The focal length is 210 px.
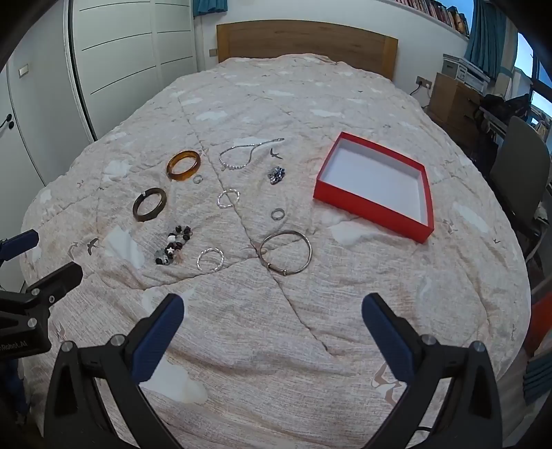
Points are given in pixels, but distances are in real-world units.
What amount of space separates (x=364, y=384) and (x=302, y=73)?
1.405 meters

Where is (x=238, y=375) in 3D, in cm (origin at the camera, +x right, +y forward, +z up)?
(-3.6, 18.0, -14.6)

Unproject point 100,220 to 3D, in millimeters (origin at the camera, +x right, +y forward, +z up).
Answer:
(-339, 314, 25)

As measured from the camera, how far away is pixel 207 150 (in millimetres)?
425

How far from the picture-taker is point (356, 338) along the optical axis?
19.7 centimetres

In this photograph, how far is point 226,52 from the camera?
1.364 metres

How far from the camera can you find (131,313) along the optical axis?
19.7 centimetres

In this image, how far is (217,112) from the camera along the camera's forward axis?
58.3 cm

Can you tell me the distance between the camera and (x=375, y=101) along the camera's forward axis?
0.790 m

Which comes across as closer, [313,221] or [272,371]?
[272,371]

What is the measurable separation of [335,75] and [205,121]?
0.988 metres

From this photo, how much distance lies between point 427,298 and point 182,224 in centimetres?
37.8

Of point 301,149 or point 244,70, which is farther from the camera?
point 244,70

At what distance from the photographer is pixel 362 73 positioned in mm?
1052

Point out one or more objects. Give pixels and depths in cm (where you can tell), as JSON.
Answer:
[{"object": "red box", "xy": [374, 185], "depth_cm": 36.4}, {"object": "silver bangle", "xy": [285, 252]}]

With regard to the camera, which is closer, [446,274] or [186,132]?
[446,274]

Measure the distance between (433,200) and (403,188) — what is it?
76 millimetres

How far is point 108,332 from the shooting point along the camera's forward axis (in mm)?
167
